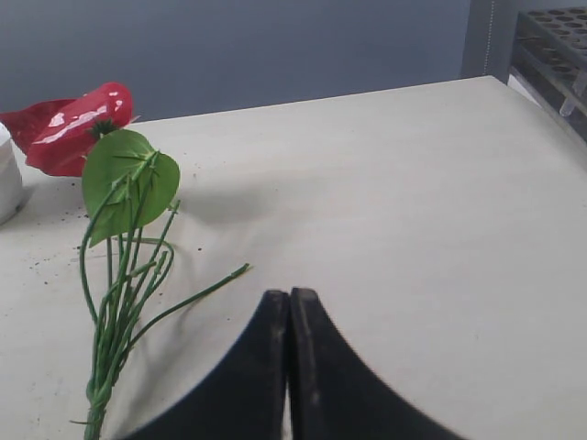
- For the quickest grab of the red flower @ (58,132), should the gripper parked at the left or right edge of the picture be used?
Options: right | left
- left
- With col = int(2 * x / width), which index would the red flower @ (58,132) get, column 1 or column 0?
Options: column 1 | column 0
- column 0
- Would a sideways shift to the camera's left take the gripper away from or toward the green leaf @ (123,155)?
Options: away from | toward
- toward
